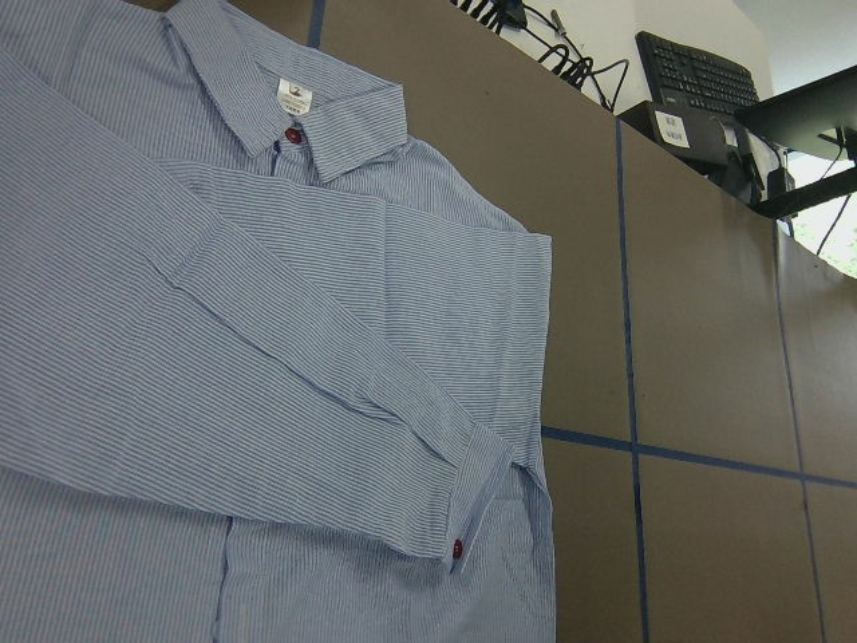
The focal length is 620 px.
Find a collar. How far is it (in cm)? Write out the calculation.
Pixel: (355, 121)
Endpoints: (189, 55), (388, 150)
Size in the image = √((388 − 189)² + (150 − 55)²) = 221 px
True size ≈ 15.8 cm
Distance = focal length × true size / size in the image = 620 × 15.8 / 221 = 44.3 cm
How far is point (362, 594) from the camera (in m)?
0.41
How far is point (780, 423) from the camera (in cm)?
86.9
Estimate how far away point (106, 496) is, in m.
0.33
